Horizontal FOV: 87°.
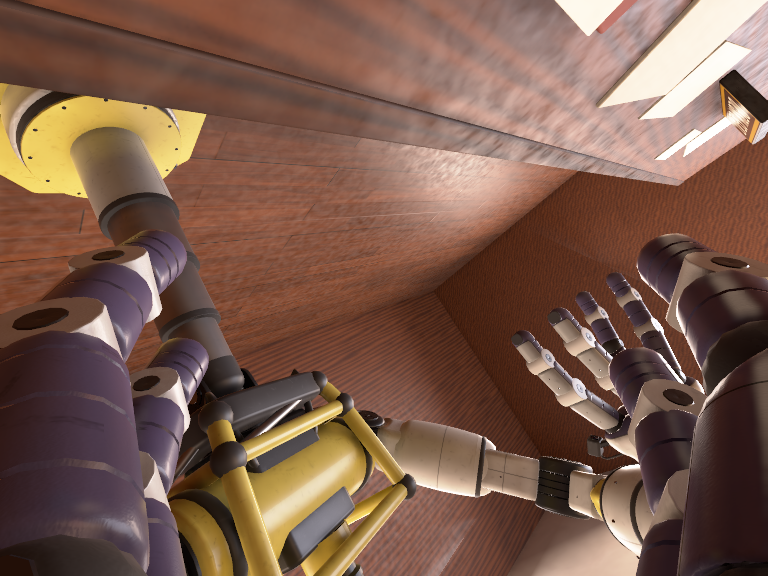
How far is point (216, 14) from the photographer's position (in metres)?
0.27

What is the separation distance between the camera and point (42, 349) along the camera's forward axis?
0.294 feet

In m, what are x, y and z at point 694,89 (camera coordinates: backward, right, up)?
(-1.020, 0.778, 0.497)

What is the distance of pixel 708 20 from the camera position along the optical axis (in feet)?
2.24

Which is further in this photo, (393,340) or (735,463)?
(393,340)

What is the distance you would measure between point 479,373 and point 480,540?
2.02 m

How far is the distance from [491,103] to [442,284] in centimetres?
530.1

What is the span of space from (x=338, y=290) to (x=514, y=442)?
10.534 ft

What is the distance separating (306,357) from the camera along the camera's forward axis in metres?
3.99

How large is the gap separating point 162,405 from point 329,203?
2.09 metres

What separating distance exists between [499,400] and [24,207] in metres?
5.24

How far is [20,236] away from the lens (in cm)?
131.4

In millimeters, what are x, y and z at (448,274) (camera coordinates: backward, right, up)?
(-5504, 872, 183)

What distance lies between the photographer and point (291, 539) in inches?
26.74

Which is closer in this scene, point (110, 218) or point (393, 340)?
point (110, 218)

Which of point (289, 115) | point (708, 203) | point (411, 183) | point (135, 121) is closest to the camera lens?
point (289, 115)

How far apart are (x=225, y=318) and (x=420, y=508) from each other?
2.56 metres

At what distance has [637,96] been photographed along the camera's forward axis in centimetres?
82.2

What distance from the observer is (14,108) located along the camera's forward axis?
34.89 inches

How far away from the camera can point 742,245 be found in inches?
144.79

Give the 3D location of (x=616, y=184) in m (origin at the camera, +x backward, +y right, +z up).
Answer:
(-4.224, 2.412, 1.074)

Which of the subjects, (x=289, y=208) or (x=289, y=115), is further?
(x=289, y=208)

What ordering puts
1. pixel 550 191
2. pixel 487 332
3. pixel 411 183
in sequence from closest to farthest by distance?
1. pixel 411 183
2. pixel 550 191
3. pixel 487 332
